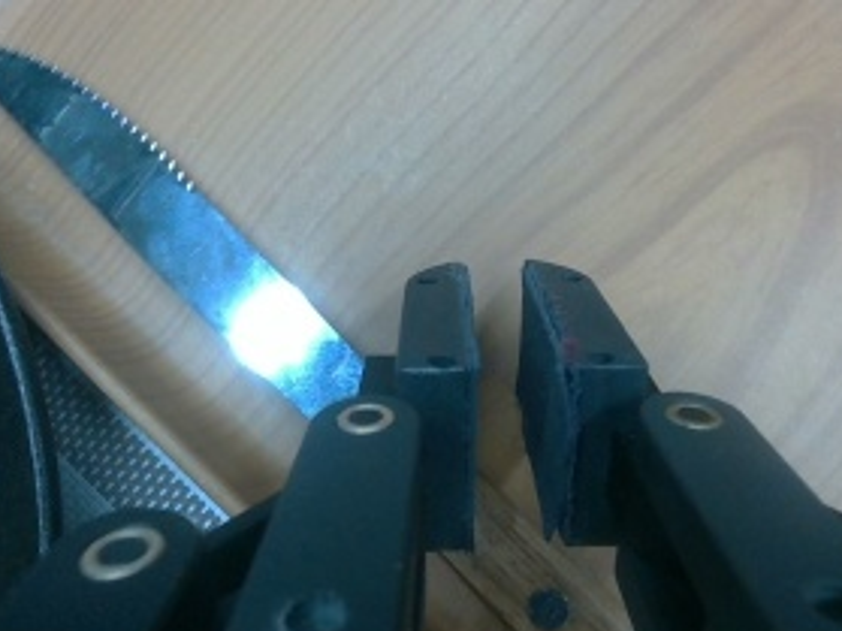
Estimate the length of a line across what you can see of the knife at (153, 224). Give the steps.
Real span ≈ 1.9 cm
Edge pixels: (131, 246), (192, 187)
Apparent span = sqrt((192 - 131)^2 + (246 - 187)^2) = 85 px
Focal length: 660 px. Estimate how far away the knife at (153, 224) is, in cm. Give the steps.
Distance = focal length * real span / apparent span = 660 * 1.9 / 85 = 14.8 cm
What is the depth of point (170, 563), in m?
0.060
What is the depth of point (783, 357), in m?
0.138
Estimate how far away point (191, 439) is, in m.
0.133
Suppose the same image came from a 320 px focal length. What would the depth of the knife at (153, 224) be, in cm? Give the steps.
Distance = focal length * real span / apparent span = 320 * 1.9 / 85 = 7.2 cm
